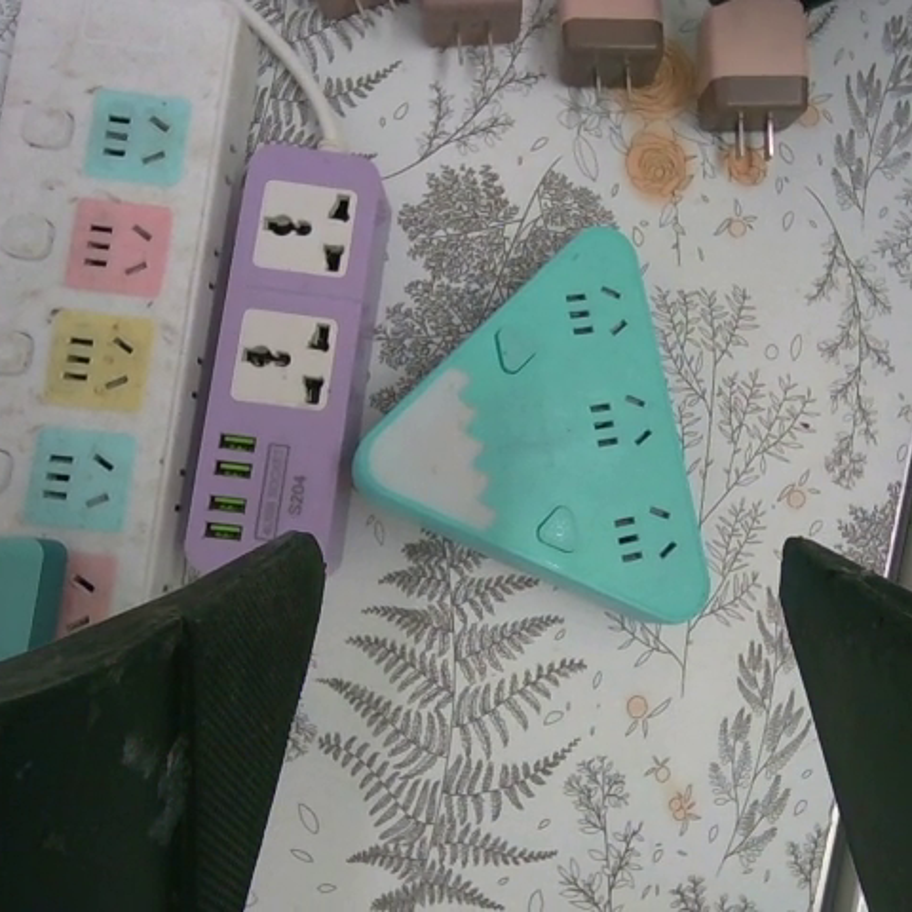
Question: If x-coordinates increased from the right edge toward the left edge, would the teal triangular socket have a lower x-coordinate than the purple socket block near 293,363?
Answer: yes

Question: Moving the teal triangular socket only sideways to close the gap with the purple socket block near 293,363, does it go left or right?
Answer: left

Question: If the white power strip were dragged vertically to the bottom of the photo, would the bottom-left quarter contain it?
Answer: yes

Question: If the white power strip were slid right in the camera's view with the gripper held still, would the two get closer?
Answer: yes

